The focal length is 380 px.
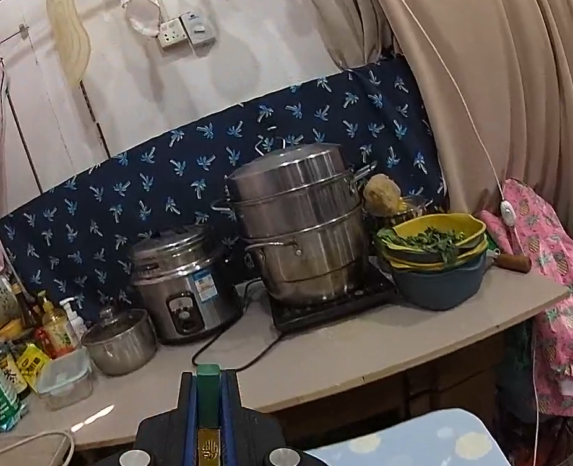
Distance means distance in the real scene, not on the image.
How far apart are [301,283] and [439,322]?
0.307 meters

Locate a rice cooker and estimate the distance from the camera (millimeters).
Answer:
(184, 288), 874 millimeters

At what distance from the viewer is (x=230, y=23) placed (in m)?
1.147

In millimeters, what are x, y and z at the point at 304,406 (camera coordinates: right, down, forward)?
(46, 346, 723)

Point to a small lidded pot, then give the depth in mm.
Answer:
(121, 340), 822 mm

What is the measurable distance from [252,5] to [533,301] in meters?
1.174

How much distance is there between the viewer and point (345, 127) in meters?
1.137

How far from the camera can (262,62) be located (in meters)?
1.185

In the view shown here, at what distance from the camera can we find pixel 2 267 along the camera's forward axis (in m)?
1.069

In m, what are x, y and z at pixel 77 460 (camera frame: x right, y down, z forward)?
(-0.431, 0.478, 0.618)

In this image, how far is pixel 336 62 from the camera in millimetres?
1209

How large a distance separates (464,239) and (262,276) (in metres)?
0.466

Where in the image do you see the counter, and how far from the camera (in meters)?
(331,354), 0.706 meters

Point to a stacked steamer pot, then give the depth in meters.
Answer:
(297, 231), 0.782 meters

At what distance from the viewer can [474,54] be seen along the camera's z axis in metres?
0.953

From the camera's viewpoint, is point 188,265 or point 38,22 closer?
point 188,265

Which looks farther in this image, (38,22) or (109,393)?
(38,22)

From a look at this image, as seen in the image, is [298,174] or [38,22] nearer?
[298,174]

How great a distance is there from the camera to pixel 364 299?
2.705ft

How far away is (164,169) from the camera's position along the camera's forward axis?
1.086 m

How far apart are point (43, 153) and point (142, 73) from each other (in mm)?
445
